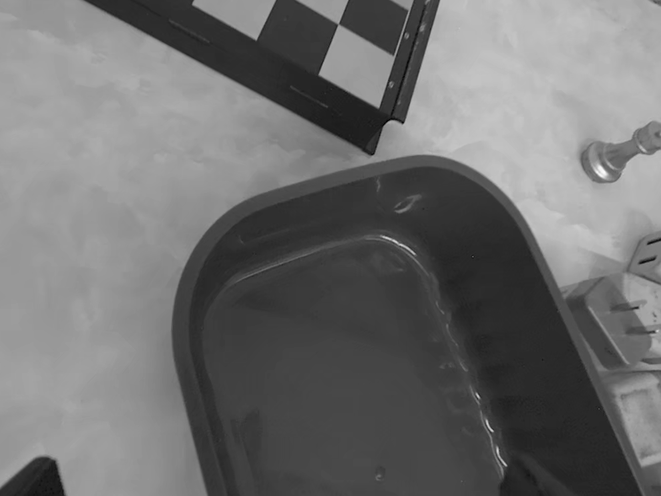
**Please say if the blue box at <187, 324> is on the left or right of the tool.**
Measured against the claw, the blue box at <187, 324> lies left.

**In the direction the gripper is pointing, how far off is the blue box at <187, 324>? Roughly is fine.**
Looking down the gripper's axis, the fingertips are behind the blue box at <187, 324> by 6 cm.

